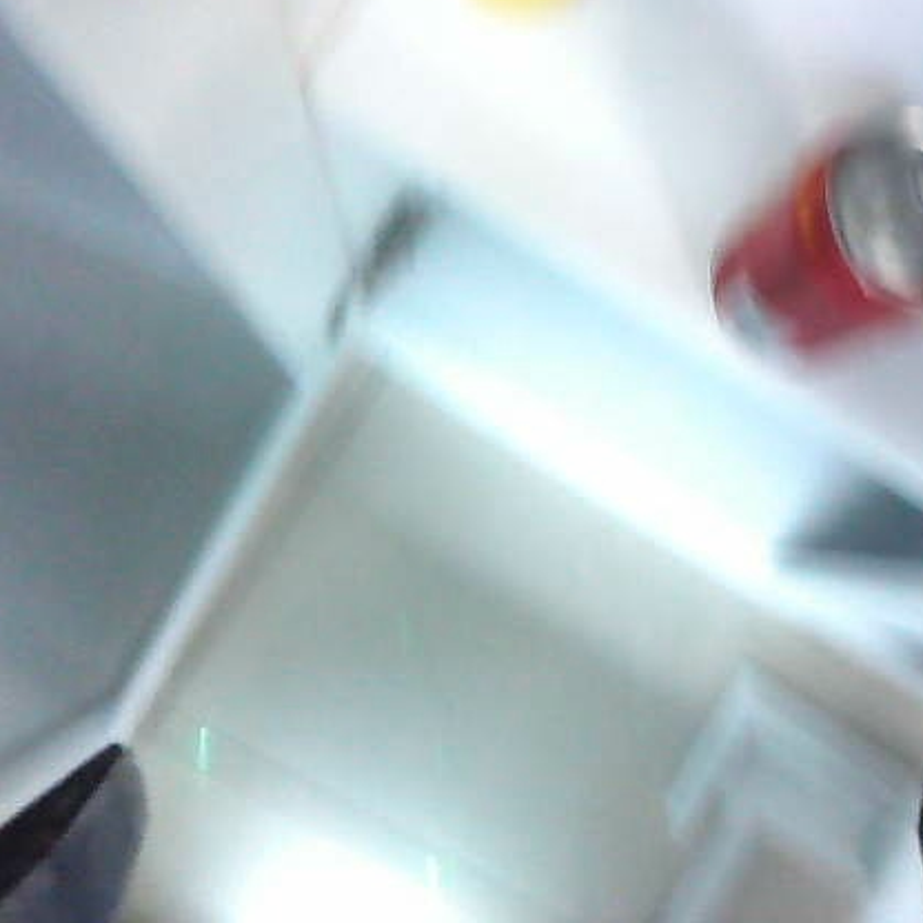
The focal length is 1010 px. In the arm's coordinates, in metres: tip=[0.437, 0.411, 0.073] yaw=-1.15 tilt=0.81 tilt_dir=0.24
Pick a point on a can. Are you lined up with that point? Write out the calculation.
Can: at (857, 236)
Going straight down, the gripper lands at: (430, 646)
Error right in the image ≈ 0.109 m
Error up in the image ≈ 0.131 m
Image right, in the arm's axes = (cos(yaw), sin(yaw)) = (cos(-1.15), sin(-1.15)) = (0.408, -0.913)
Image up, in the arm's axes = (-sin(yaw), cos(yaw)) = (0.913, 0.408)
Move = error right * image right + error up * image up = 0.109 * (0.408, -0.913) + 0.131 * (0.913, 0.408) = (0.164, -0.046) m
New position = tip + move = (0.437, 0.411) + (0.164, -0.046) = (0.601, 0.365) m
Distance to move = sqrt(0.164^2 + (-0.046)^2) = 0.170 m
Lined up (within 0.02 m)? 0.170 >= 0.02, so no
